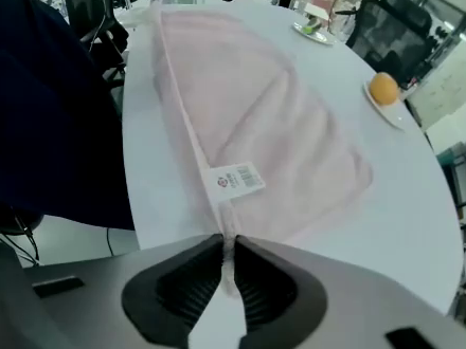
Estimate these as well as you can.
I need the width of the white label located at (232, 180). (Unit: cm)
Answer:
3.6
Longest visible extent of the white label located at (232, 180)? (Unit: cm)
Answer:
6.0
please estimate depth for the white label located at (232, 180)
(Unit: cm)
Answer:
17.8
